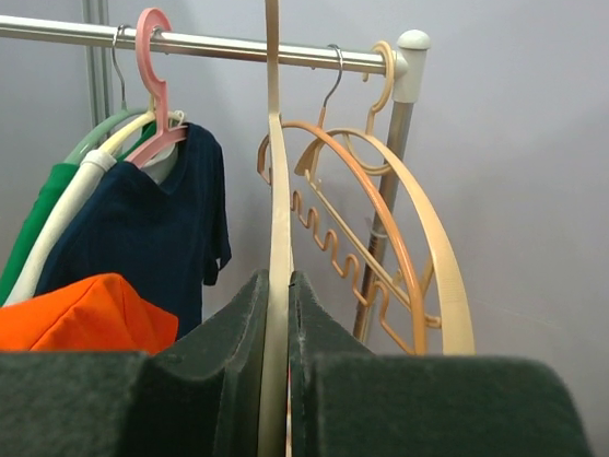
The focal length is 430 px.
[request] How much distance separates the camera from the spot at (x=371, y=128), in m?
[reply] 0.425 m
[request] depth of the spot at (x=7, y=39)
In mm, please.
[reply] 664 mm
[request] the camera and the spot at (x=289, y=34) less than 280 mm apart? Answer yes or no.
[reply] no
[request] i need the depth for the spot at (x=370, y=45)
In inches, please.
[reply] 23.1 in
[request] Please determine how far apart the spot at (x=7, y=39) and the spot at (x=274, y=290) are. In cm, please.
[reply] 78.0 cm
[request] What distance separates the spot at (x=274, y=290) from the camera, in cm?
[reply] 12.7 cm
